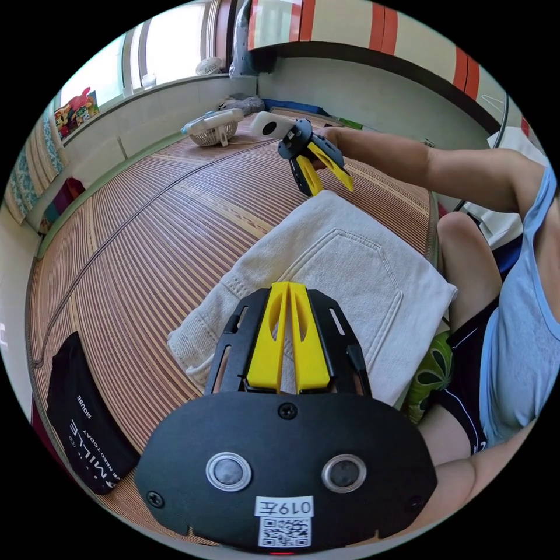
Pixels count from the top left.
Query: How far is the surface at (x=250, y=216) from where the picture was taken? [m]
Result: 0.398
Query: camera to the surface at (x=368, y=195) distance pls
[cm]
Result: 50.5
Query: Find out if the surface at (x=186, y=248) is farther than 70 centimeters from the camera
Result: Nope
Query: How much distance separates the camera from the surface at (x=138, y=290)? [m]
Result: 0.292
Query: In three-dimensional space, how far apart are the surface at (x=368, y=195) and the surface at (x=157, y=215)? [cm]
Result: 73.1
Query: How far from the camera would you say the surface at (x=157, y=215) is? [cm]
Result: 40.4
